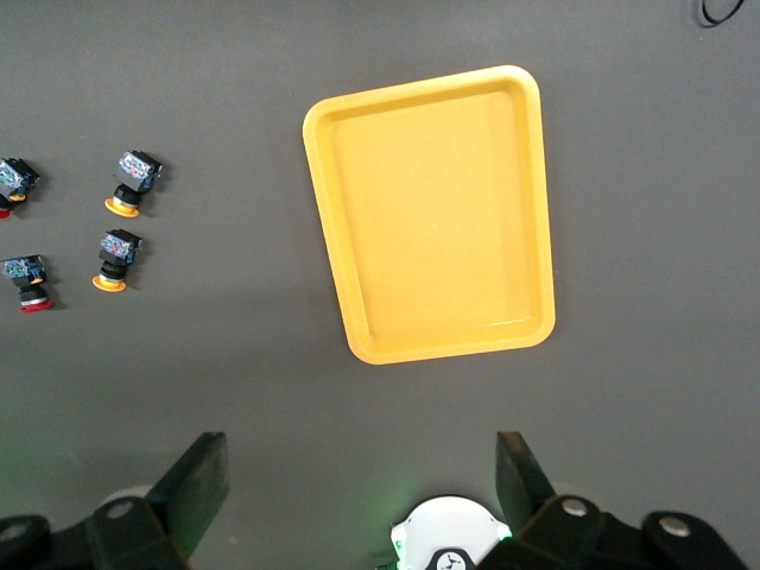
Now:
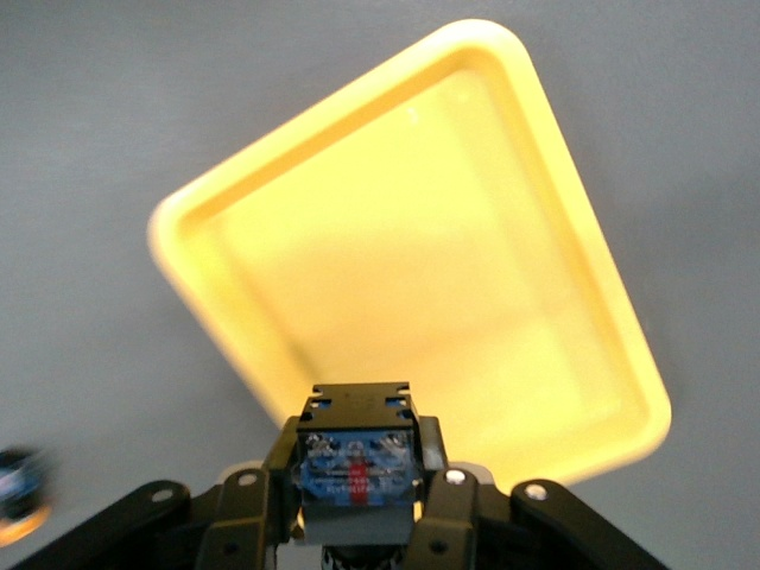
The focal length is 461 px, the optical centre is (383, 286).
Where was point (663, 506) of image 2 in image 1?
[532, 400]
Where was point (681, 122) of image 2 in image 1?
[605, 161]
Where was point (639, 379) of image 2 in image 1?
[542, 298]
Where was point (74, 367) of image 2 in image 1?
[200, 187]
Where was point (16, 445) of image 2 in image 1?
[131, 230]
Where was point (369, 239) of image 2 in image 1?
[420, 167]
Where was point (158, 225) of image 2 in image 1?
[310, 113]
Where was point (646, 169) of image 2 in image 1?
[581, 180]
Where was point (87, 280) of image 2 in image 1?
[238, 134]
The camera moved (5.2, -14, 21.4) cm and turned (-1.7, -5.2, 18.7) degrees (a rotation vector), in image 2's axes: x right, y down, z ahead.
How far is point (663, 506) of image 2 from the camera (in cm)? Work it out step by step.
In image 1: (532, 400)
Lens distortion: small
With the camera's turn undone = (532, 400) rotated by (1.7, 5.2, -18.7) degrees = (606, 328)
Parallax in y = 328 - 506 = -178 px
Pixels from centre = 328 - 286 = 42 px
Depth = (focal length * move down - pixels from centre * move ahead) / parallax = (461 * (-14) - 42 * 21.4) / (-178) = (-6454 - 898.8) / (-178) = -7352.8 / (-178) = 41.3 cm
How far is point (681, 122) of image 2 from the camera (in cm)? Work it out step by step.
In image 1: (605, 161)
Lens distortion: small
With the camera's turn undone = (605, 161) rotated by (1.7, 5.2, -18.7) degrees = (603, 65)
Parallax in x = 603 - 681 = -78 px
Pixels from centre = 603 - 383 = 220 px
Depth = (focal length * move right - pixels from centre * move ahead) / parallax = (461 * 5.2 - 220 * 21.4) / (-78) = (2397.2 - 4708) / (-78) = -2310.8 / (-78) = 29.6 cm
